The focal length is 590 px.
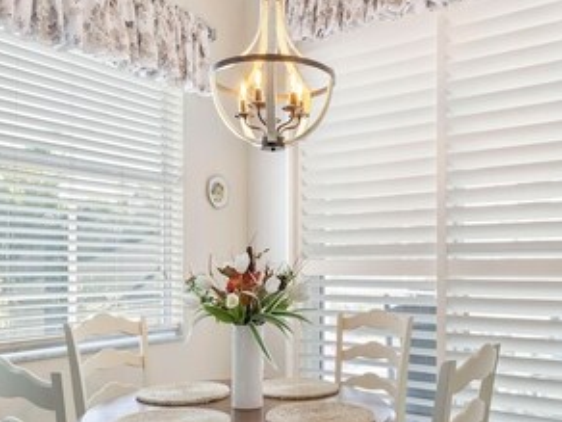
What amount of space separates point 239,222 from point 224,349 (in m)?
0.72

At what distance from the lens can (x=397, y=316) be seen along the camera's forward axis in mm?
2281

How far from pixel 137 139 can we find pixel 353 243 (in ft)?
3.79

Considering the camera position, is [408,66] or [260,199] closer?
[408,66]

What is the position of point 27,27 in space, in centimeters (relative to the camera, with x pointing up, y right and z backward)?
(68, -95, -245)

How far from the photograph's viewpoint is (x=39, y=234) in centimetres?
254

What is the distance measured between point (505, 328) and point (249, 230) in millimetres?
1595

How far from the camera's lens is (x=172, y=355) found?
2983mm

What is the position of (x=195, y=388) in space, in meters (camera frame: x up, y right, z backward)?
(-0.62, -0.29, -2.03)

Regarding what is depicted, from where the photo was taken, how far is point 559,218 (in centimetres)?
229

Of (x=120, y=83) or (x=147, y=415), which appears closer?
(x=147, y=415)

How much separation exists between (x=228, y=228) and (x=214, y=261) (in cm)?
22

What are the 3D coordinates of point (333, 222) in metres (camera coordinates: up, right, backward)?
(-0.07, 0.28, -3.07)

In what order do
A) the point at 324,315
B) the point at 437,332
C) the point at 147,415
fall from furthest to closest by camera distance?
the point at 324,315
the point at 437,332
the point at 147,415

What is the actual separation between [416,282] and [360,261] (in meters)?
0.32

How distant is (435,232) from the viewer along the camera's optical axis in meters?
2.65

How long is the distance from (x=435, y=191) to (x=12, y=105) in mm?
1791

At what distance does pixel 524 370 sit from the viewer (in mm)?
2301

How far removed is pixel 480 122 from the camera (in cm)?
255

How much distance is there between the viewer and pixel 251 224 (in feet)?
11.4

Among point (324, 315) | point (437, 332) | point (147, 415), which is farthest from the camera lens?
point (324, 315)

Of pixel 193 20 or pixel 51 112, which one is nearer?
pixel 51 112

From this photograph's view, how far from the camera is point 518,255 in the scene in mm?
2396
